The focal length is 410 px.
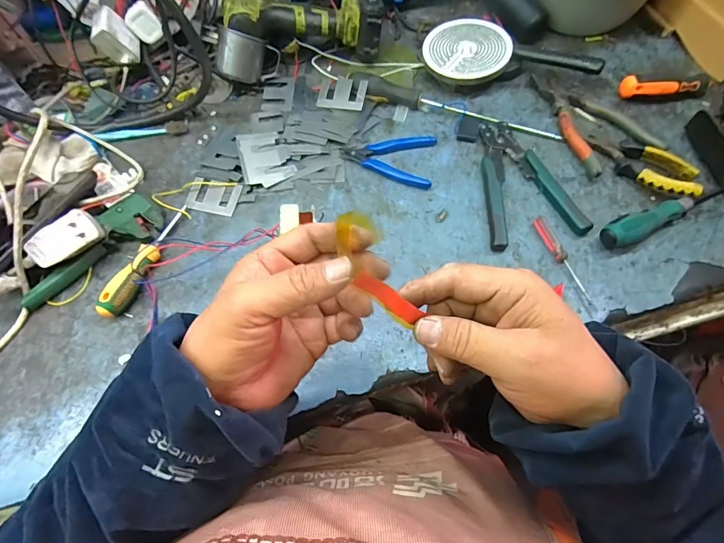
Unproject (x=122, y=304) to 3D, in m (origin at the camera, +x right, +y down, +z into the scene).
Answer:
(-0.257, 0.035, 0.437)

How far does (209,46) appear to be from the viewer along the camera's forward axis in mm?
607

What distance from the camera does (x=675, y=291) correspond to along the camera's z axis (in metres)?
0.43

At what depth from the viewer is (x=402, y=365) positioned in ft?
1.33

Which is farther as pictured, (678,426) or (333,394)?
(333,394)

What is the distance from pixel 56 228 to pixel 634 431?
0.53 m

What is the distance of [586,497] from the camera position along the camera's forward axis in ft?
0.79

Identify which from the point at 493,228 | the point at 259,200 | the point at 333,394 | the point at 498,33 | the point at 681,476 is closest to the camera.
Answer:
the point at 681,476

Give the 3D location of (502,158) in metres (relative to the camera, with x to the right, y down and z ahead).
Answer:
(0.178, -0.143, 0.513)

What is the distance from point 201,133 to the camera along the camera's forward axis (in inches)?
22.81

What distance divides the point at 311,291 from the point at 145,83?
562 mm

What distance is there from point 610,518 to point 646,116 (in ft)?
1.73

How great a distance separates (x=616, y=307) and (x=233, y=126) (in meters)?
0.53

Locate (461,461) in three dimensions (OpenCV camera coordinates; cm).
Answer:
(8.1, 15.4, 32.9)

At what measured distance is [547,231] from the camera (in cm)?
45.8

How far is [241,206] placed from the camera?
50.9 centimetres

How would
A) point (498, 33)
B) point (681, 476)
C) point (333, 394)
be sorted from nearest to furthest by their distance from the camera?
point (681, 476)
point (333, 394)
point (498, 33)

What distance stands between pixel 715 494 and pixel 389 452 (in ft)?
0.70

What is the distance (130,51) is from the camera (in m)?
0.57

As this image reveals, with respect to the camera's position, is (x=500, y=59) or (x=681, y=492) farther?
(x=500, y=59)

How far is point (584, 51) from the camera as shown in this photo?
2.036ft

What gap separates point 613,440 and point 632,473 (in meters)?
0.02

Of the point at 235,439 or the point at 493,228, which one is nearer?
the point at 235,439
